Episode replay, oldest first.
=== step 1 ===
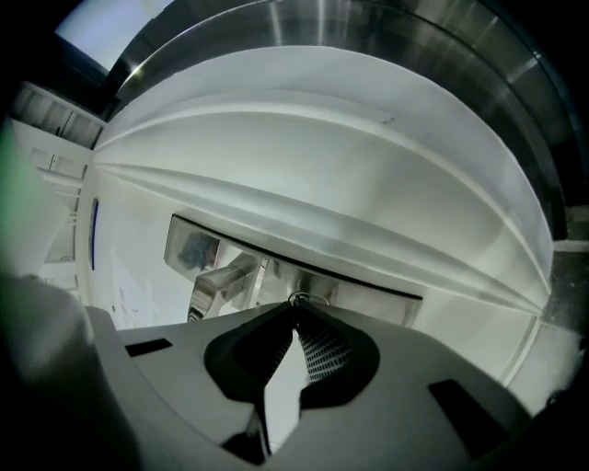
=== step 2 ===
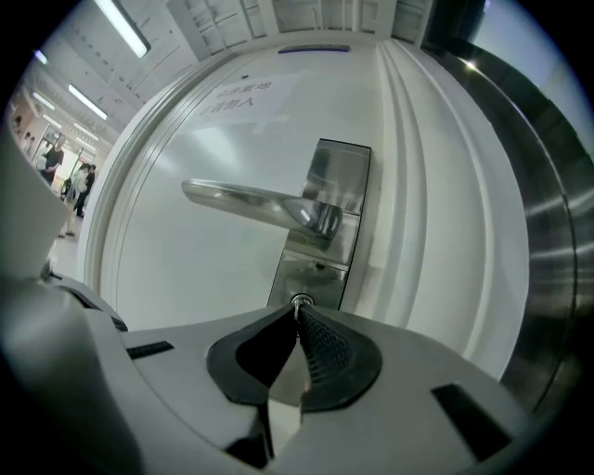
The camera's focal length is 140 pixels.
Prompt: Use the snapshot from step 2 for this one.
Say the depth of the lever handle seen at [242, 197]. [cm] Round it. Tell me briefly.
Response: 9 cm, roughly.

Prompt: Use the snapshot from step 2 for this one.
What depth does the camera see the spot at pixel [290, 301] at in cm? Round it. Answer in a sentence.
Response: It's about 12 cm away.

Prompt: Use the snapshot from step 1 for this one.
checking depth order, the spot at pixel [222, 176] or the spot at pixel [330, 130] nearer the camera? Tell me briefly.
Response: Going with the spot at pixel [330, 130].

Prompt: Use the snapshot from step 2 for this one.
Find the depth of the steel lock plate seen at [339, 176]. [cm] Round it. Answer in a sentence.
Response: That's 15 cm.

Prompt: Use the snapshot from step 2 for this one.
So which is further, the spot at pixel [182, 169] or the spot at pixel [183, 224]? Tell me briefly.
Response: Farther: the spot at pixel [182, 169]

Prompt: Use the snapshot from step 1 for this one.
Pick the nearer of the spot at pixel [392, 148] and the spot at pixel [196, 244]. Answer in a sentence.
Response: The spot at pixel [392, 148] is nearer.

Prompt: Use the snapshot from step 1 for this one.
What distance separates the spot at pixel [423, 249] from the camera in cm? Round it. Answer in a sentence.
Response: It's roughly 9 cm from the lens.

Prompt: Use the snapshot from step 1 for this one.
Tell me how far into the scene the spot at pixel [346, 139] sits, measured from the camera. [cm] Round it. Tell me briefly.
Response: About 8 cm.

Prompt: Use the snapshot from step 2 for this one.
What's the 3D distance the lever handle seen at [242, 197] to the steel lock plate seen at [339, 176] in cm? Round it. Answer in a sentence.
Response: It's about 11 cm.

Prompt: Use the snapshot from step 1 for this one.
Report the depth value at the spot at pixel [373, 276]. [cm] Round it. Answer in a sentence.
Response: It's roughly 13 cm from the lens.

